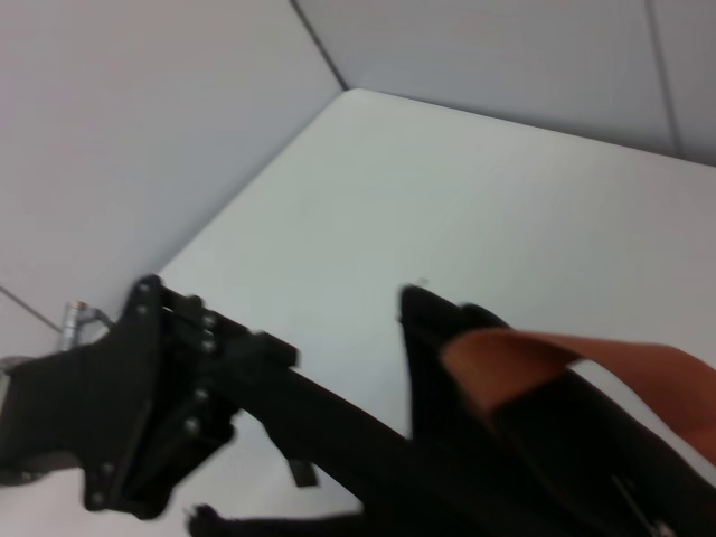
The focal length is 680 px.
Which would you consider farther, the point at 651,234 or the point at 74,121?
the point at 74,121

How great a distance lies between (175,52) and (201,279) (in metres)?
0.226

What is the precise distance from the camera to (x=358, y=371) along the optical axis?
1.640ft

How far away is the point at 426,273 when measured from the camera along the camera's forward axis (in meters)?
0.530

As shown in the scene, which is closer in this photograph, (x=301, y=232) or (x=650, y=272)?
(x=650, y=272)

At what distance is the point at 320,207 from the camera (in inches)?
25.74

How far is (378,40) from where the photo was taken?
66.5 cm

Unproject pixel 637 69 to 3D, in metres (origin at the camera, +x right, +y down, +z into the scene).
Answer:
(0.177, -0.131, 0.446)

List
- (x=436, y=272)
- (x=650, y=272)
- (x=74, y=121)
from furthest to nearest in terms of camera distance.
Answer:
1. (x=74, y=121)
2. (x=436, y=272)
3. (x=650, y=272)

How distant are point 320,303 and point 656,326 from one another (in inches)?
10.37

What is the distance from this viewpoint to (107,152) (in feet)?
2.195

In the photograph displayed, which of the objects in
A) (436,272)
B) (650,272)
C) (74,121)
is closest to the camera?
(650,272)

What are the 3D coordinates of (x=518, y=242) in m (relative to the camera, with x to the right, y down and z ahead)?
(0.114, -0.021, 0.505)

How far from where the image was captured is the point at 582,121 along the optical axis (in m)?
0.530

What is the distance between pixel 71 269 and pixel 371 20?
15.15 inches

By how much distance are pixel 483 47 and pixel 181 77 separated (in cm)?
31.4

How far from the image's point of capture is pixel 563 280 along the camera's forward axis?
0.464 m

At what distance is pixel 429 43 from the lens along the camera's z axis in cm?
60.4

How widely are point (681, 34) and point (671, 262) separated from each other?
0.450ft

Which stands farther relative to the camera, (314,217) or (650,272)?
(314,217)

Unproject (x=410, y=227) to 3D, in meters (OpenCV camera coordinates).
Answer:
(0.038, -0.036, 0.575)

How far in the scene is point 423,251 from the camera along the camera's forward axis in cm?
54.8

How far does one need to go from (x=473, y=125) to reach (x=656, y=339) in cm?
29.0
